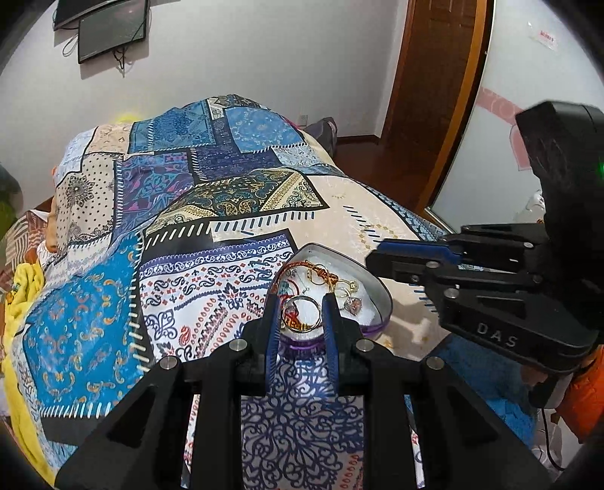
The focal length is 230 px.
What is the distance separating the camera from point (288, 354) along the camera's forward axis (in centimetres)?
16.3

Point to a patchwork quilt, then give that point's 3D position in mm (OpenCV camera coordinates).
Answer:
(188, 234), at (-119, -9, 221)

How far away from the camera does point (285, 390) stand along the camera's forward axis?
14.3 centimetres

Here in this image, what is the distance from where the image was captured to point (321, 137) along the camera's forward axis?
1.414 metres

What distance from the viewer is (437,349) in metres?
0.166

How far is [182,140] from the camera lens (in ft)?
1.769

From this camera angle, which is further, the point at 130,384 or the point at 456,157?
the point at 456,157

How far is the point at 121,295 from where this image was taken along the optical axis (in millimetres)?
182

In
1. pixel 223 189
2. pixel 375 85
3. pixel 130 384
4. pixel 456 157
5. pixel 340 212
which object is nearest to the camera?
pixel 130 384

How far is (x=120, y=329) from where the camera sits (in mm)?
154

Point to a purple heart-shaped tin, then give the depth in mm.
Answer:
(379, 292), 184 mm

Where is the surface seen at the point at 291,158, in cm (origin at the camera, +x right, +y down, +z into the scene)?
(-2.8, -21.6, 56.8)

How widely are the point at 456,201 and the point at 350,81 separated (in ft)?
4.128

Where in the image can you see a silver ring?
[302, 313]

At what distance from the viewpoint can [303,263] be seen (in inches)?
8.02

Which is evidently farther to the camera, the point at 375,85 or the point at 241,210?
the point at 375,85

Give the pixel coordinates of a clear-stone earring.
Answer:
(353,301)

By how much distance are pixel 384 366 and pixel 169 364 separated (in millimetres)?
74

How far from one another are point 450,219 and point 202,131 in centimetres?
121.6

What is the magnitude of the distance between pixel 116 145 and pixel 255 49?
1.090 meters

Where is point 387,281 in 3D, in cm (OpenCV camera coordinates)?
(9.0, 4.1, 23.3)
